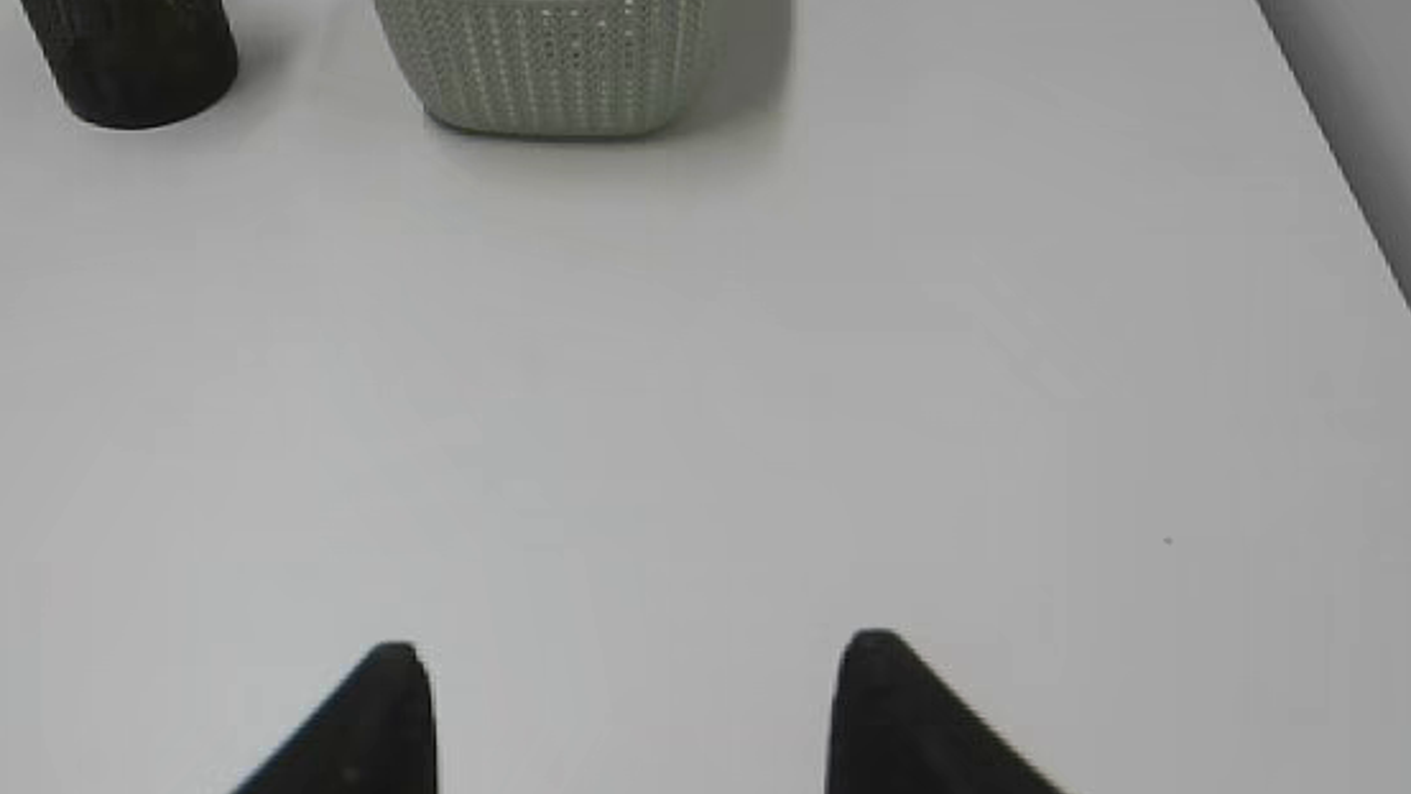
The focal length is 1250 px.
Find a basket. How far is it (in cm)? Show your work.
Location: (501, 54)
Opposite edges: (381, 22), (720, 22)
Size in pixels = 720 − 381 = 339 px
Actual size ≈ 13.4 cm
Depth = focal length × actual size / size in pixels = 1250 × 13.4 / 339 = 49.4 cm
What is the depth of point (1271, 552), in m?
0.39
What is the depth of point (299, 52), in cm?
57.2
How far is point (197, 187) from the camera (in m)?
0.52
